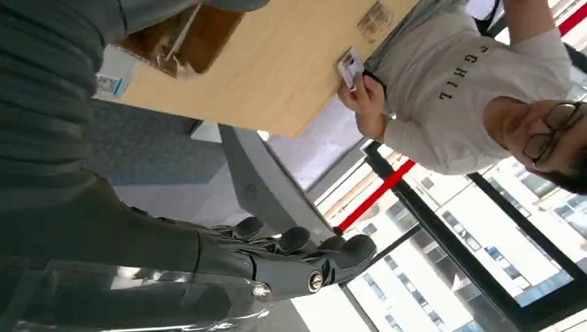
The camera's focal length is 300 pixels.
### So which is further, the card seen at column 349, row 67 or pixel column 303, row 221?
pixel column 303, row 221

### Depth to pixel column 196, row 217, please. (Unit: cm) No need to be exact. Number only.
253

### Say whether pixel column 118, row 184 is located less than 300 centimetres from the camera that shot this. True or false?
true

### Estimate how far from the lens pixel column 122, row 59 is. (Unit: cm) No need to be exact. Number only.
32

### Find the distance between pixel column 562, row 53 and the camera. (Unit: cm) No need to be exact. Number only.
66

